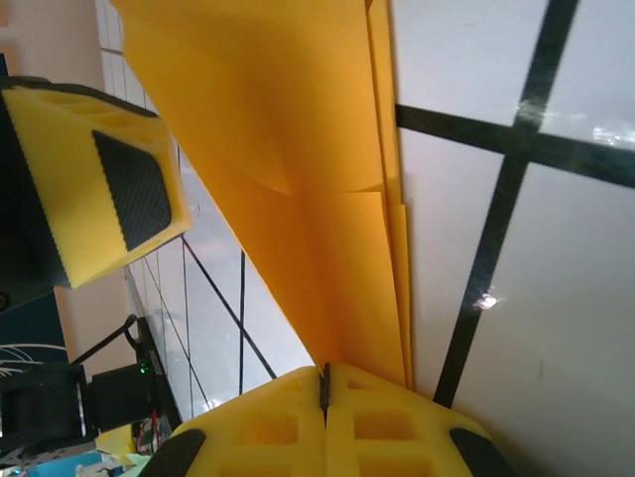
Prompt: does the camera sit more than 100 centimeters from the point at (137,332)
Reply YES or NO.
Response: NO

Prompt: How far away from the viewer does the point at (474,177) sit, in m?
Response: 0.061

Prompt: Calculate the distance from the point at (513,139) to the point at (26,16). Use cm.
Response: 64.9

